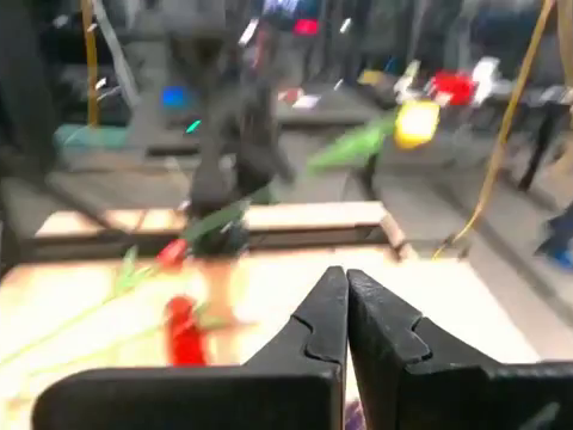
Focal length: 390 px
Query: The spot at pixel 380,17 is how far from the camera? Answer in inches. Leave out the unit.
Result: 139.2
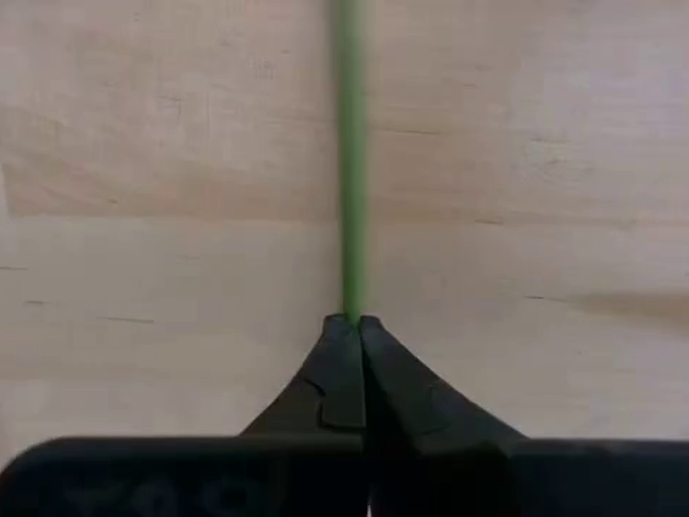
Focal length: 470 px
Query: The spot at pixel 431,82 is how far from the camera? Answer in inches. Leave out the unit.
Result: 3.1
